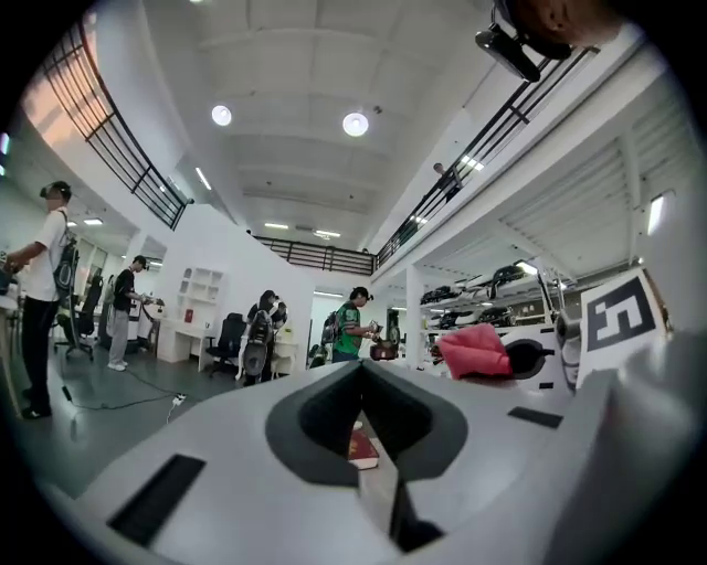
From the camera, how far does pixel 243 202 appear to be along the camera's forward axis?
19.292ft

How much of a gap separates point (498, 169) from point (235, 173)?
741.9cm

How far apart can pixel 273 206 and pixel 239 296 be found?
203.36 inches

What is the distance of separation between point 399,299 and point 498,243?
4846 millimetres

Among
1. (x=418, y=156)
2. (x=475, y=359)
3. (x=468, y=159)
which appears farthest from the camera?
(x=418, y=156)

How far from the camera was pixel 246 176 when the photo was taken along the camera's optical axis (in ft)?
16.127

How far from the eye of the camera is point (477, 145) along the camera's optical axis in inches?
70.92

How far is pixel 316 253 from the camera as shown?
5398 mm

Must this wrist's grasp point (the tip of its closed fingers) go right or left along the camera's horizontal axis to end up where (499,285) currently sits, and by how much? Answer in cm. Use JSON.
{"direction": "right", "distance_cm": 144.7}

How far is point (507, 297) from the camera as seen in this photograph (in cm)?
180.0

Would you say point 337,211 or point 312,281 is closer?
point 312,281

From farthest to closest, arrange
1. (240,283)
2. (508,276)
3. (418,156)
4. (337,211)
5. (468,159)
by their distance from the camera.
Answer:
1. (337,211)
2. (418,156)
3. (240,283)
4. (468,159)
5. (508,276)

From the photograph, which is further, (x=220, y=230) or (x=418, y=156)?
(x=418, y=156)

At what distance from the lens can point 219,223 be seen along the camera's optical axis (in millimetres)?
3131

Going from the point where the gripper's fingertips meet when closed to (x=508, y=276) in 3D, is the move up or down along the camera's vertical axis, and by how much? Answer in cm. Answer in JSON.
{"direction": "up", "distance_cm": 10.4}

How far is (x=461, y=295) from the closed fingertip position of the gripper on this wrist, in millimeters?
2212

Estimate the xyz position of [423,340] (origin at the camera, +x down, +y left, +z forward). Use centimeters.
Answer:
(103.5, -114.7, 272.2)

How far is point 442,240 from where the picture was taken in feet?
7.475

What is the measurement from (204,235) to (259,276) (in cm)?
172.2

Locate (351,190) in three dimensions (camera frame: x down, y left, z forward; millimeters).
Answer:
(-3431, 228, 5825)

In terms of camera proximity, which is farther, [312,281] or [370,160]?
[370,160]

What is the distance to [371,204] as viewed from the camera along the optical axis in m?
6.465

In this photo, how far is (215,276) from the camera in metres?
2.846

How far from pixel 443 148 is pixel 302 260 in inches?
195.52

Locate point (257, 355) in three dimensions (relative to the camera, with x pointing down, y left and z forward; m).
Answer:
(1.086, 1.451, 2.100)

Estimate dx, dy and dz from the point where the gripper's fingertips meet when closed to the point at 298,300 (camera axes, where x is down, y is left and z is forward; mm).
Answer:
(358, 1261, 3311)

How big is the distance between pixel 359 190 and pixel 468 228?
197.03 inches
